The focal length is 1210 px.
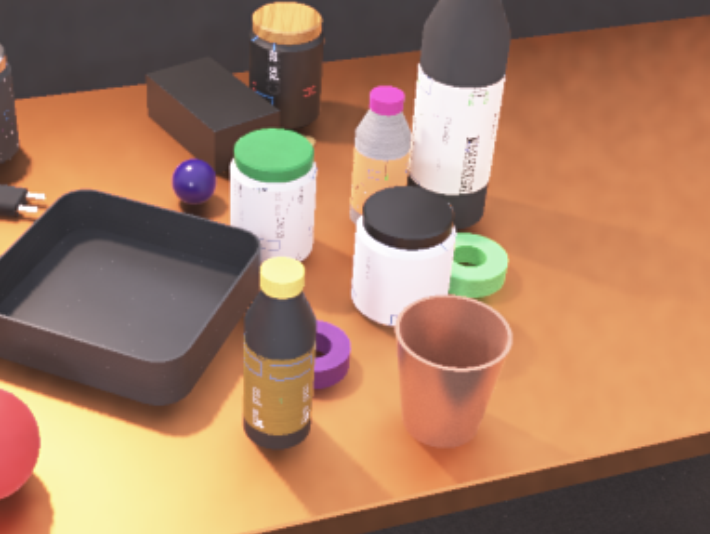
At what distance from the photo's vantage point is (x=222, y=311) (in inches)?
37.95

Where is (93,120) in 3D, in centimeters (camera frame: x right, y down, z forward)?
(-27.4, -15.4, 125.5)

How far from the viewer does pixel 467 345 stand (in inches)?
36.54

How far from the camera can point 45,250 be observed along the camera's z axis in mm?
1057

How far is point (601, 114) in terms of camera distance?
132.9cm

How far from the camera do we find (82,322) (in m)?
0.99

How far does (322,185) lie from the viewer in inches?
46.61

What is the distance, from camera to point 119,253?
3.509 ft

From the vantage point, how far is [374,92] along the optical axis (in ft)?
3.51

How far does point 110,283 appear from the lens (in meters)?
1.03
